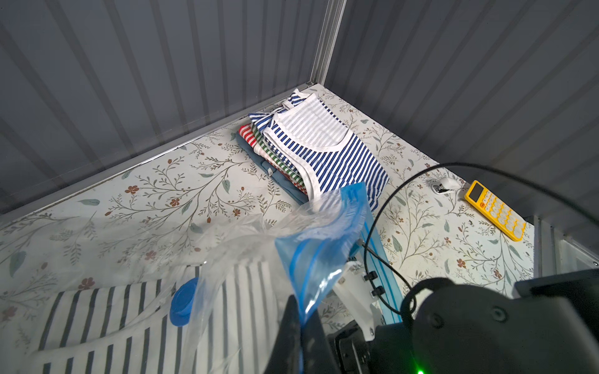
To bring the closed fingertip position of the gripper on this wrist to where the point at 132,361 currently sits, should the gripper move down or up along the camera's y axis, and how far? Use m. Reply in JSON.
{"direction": "down", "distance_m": 0.138}

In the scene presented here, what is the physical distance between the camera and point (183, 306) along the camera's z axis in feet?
0.851

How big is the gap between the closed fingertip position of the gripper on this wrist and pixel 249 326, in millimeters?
224

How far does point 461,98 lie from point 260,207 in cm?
55.0

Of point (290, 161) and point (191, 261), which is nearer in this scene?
point (191, 261)

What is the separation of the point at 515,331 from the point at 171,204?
0.415 m

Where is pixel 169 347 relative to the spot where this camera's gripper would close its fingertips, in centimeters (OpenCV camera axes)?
(-15.7, 13.3, 15.8)

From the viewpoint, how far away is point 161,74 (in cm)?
37.5

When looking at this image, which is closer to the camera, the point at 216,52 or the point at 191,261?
the point at 191,261

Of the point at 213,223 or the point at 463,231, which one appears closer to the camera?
the point at 213,223

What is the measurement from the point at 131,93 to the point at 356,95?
600mm

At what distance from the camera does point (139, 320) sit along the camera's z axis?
26.2 centimetres

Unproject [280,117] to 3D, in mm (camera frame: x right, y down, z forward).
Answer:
(-38, -125, 412)

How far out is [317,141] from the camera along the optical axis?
432 millimetres

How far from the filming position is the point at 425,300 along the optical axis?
11.0cm

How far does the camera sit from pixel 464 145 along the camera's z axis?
565mm

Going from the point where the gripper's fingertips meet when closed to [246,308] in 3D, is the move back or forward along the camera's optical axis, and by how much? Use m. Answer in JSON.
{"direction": "forward", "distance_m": 0.188}

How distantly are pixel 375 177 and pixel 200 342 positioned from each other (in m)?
0.400

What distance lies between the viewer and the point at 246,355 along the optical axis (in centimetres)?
25.7

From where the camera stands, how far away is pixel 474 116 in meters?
0.522

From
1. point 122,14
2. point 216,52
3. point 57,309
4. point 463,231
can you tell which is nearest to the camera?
point 57,309

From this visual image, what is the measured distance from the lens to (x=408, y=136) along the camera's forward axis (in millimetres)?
651

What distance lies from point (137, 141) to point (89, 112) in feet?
0.285

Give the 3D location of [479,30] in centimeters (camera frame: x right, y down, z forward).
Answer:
(38.5, -31.2, 44.8)

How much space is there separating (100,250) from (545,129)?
858 millimetres

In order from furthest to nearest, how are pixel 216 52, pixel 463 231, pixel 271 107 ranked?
pixel 271 107
pixel 463 231
pixel 216 52

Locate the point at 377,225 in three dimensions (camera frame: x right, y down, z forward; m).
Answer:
(0.156, 0.075, 0.424)
